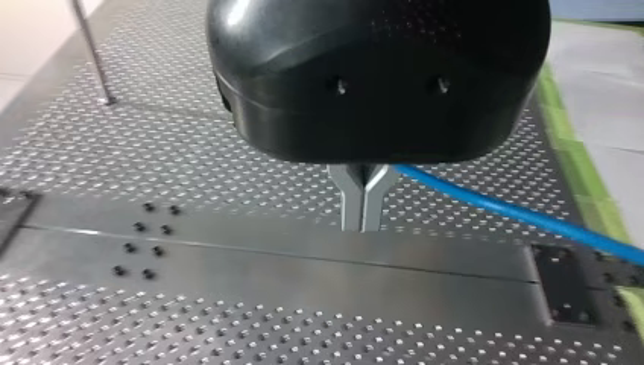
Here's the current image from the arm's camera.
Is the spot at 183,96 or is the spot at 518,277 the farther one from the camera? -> The spot at 183,96.
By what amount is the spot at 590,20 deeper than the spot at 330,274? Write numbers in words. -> Five hundred eighteen millimetres.
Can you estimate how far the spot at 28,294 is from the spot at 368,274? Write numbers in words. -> Three hundred forty-two millimetres.
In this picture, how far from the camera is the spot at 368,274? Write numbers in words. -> Five hundred two millimetres.
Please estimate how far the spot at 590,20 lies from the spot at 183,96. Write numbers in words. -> Eight hundred eighty-eight millimetres.
